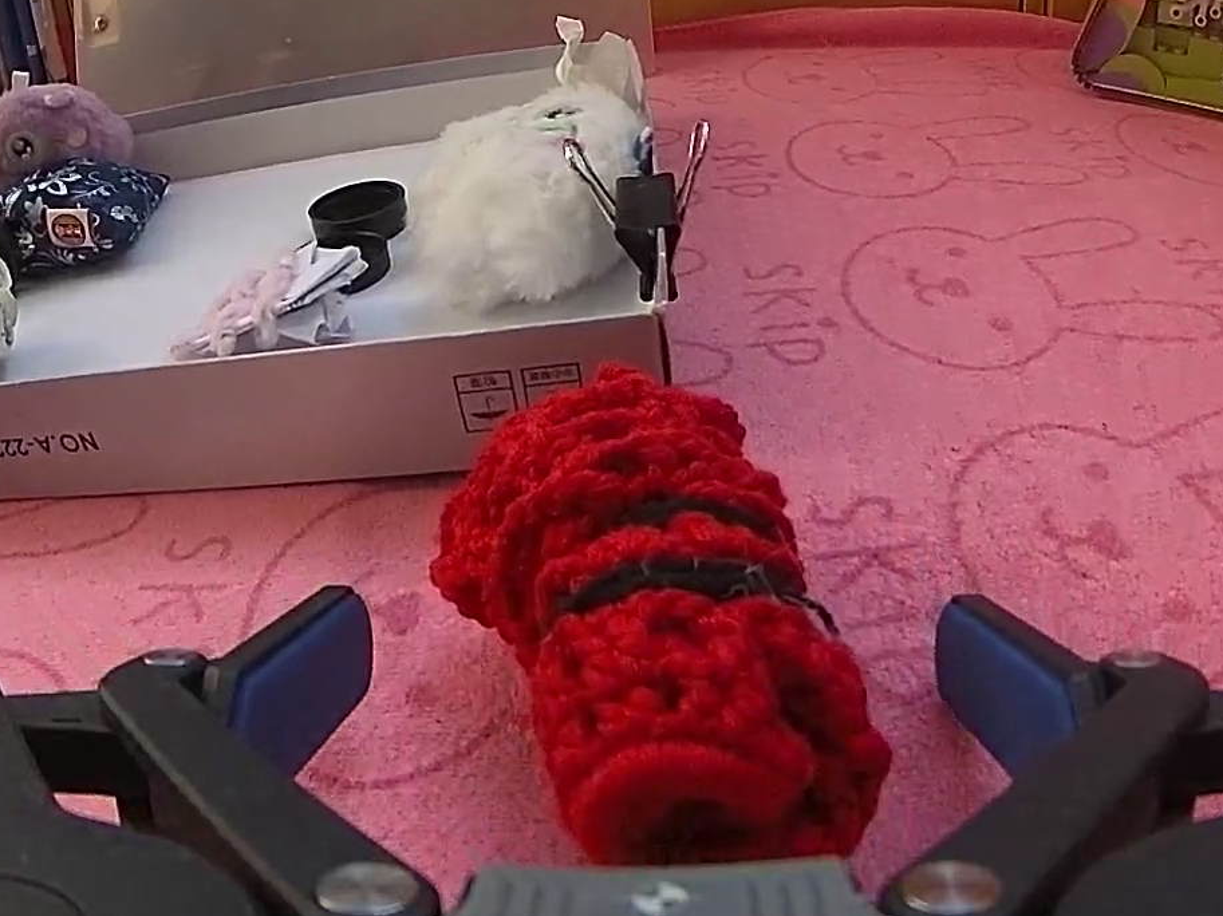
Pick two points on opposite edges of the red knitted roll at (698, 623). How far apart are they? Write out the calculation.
Physical span ≈ 3.9 cm
Edges: (531, 714), (801, 568)
Span in pixels = √((801 − 531)² + (714 − 568)²) = 307 px
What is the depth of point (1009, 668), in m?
0.11
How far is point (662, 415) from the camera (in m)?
0.14
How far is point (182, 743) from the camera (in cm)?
7.4
